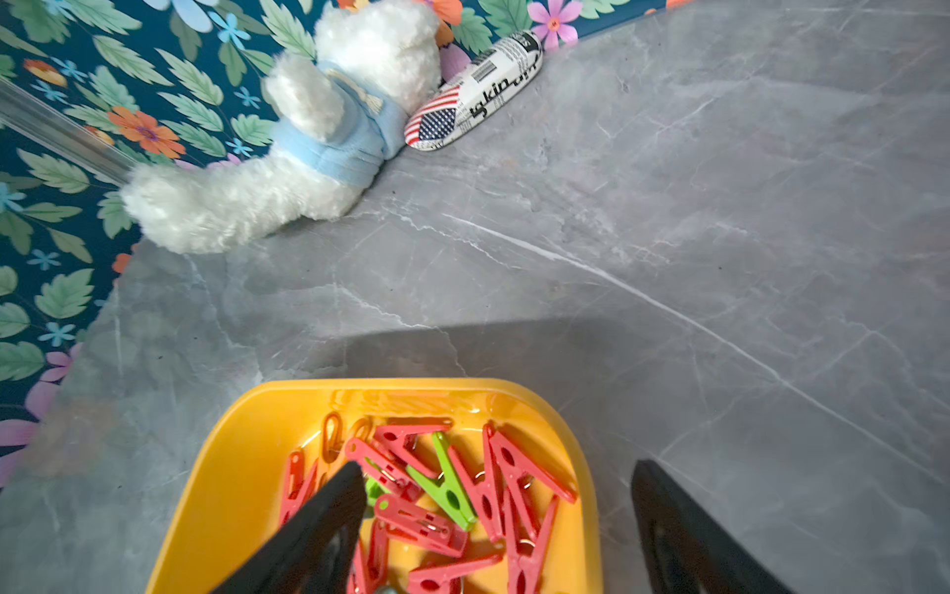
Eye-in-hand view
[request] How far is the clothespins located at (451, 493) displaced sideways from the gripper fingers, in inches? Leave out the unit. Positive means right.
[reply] -0.9
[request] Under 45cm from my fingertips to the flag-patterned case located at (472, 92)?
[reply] Yes
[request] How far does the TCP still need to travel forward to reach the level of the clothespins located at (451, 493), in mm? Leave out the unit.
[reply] 67
